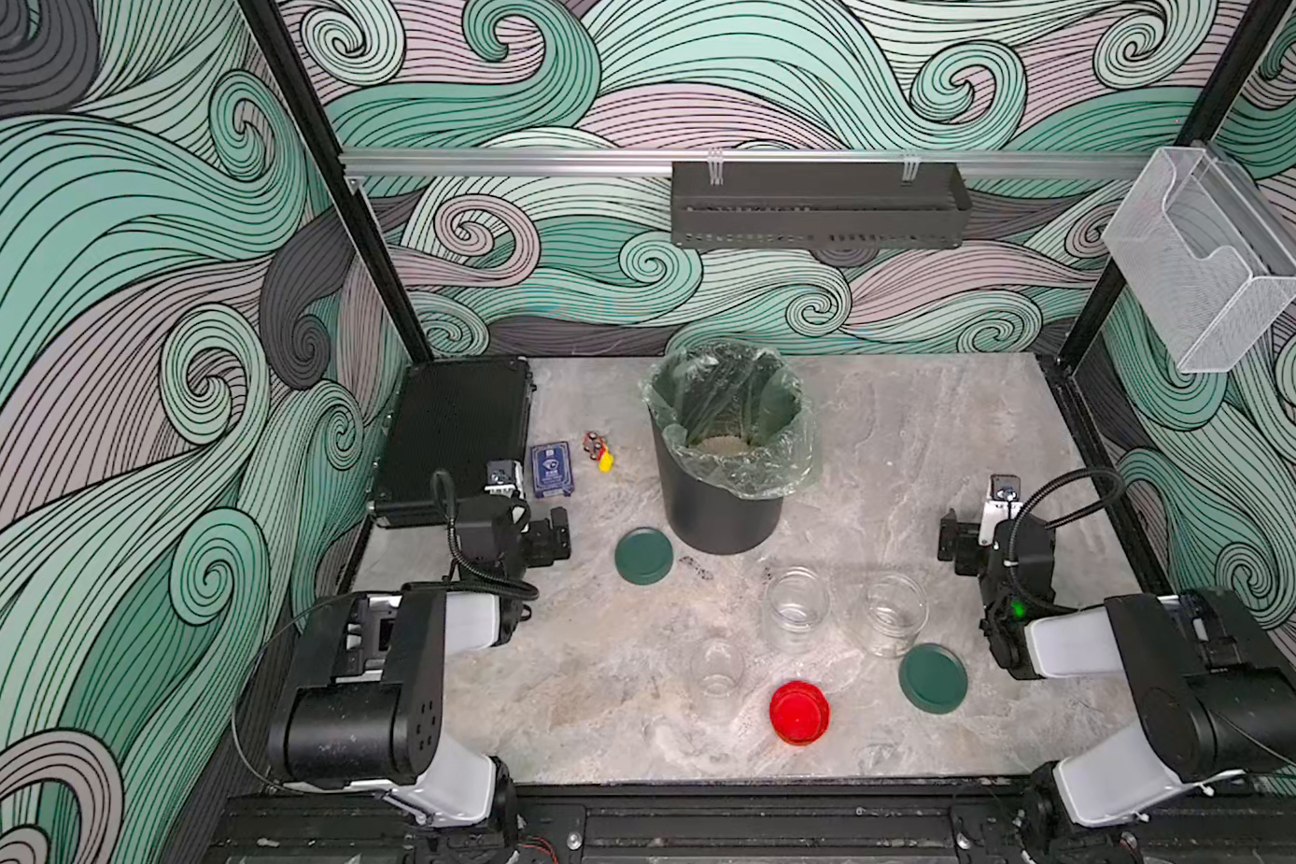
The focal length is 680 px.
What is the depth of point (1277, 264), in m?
0.788
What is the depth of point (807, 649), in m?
0.890
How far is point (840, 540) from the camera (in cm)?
100.3
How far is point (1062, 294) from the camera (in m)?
1.176
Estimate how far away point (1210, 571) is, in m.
0.933
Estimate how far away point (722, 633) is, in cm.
90.9
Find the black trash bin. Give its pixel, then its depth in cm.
(705, 515), 96.0 cm
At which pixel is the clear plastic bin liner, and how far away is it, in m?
(736, 418), 1.009 m
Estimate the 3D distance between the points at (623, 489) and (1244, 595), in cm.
85.5
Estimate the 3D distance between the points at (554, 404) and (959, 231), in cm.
69.9
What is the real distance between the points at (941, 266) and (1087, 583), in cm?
53.8
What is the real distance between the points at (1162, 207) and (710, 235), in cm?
61.4
